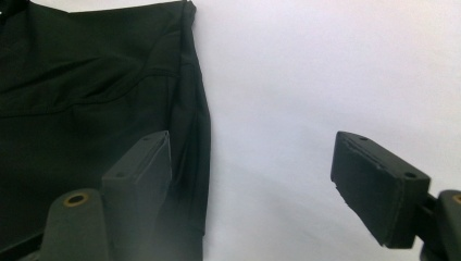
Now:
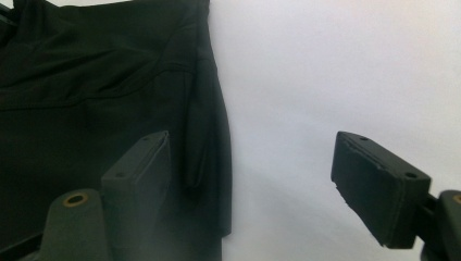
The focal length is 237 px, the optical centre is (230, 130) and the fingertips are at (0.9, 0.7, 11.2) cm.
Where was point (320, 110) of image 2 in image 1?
[310, 111]
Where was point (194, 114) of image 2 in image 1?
[179, 118]
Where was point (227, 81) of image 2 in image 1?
[211, 84]
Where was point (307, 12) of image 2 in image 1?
[291, 17]
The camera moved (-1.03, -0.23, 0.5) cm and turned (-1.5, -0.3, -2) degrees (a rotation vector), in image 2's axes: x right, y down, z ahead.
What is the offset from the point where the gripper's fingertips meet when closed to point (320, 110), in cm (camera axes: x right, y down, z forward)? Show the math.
In image 1: (310, 111)
Lens distortion: small
Without the rotation = (310, 111) rotated by (1.5, 0.3, 2) degrees = (312, 108)
Parallax in x = 312 - 320 = -8 px, too small to triangulate
Depth ~ 17.7 cm
Right of the camera = (x - centre x) * depth / focal length = (320 - 230) * 17.7 / 237 = 6.7 cm
Down from the camera = (y - centre y) * depth / focal length = (110 - 130) * 17.7 / 237 = -1.5 cm
Offset = (right, down, depth) - fingertips = (6.7, -1.5, 17.7) - (0.9, 0.7, 11.2) = (5.8, -2.2, 6.5) cm
Between the fingers? no
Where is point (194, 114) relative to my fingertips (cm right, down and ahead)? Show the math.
In image 1: (179, 118)
Lens distortion: small
Without the rotation = (179, 118) rotated by (1.5, 0.3, 2) degrees = (181, 110)
Parallax in x = 181 - 194 = -13 px
Pixels from centre = 181 - 230 = -49 px
Depth = (focal length * move right - pixels from centre * move ahead) / parallax = (237 * (-1.03) - (-49) * 0.5) / (-13) = (-244.11 - (-24.5)) / (-13) = -219.61 / (-13) = 16.9 cm
Right of the camera = (x - centre x) * depth / focal length = (194 - 230) * 16.9 / 237 = -2.6 cm
Down from the camera = (y - centre y) * depth / focal length = (114 - 130) * 16.9 / 237 = -1.1 cm
Offset = (right, down, depth) - fingertips = (-2.6, -1.1, 16.9) - (0.9, 0.7, 11.2) = (-3.5, -1.8, 5.7) cm
Between the fingers? no
